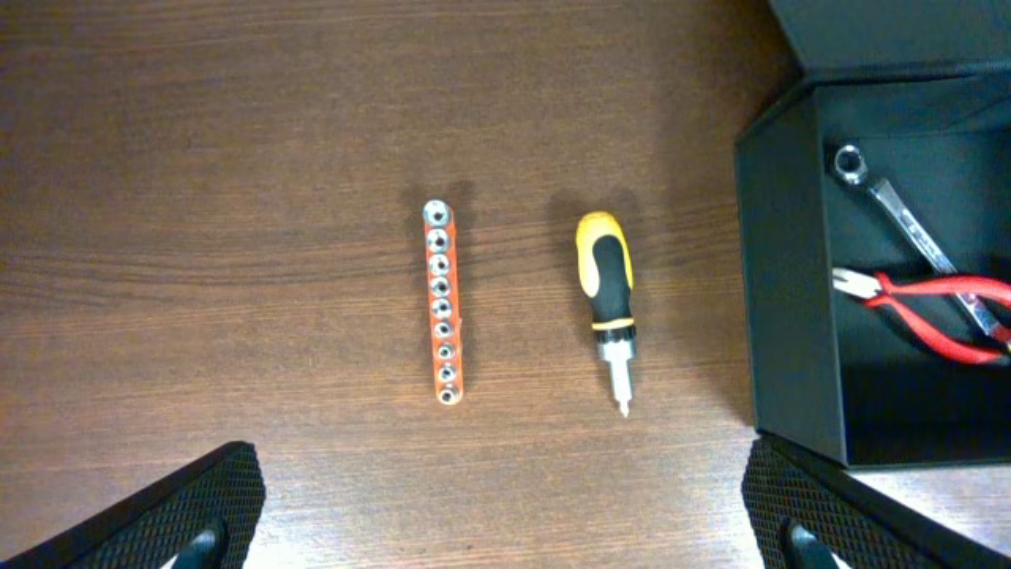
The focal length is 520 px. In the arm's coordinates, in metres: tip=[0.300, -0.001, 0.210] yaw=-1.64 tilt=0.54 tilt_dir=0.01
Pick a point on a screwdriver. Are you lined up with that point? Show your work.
Screwdriver: at (602, 247)
Spot straight below the gripper: (520, 371)
Offset right in the image ≈ 0.045 m
Offset up in the image ≈ 0.071 m
Image right, in the arm's axes = (cos(yaw), sin(yaw)) = (cos(-1.64), sin(-1.64)) = (-0.069, -0.998)
Image up, in the arm's axes = (-sin(yaw), cos(yaw)) = (0.998, -0.069)
Move = offset right × image right + offset up × image up = 0.045 × (-0.069, -0.998) + 0.071 × (0.998, -0.069) = (0.068, -0.050) m
Target = tip + move = (0.300, -0.001) + (0.068, -0.050) = (0.368, -0.051) m
Length of the move = √(0.068² + (-0.050)²) = 0.084 m
Lined up (within 0.02 m)? 0.084 ≥ 0.02, so no
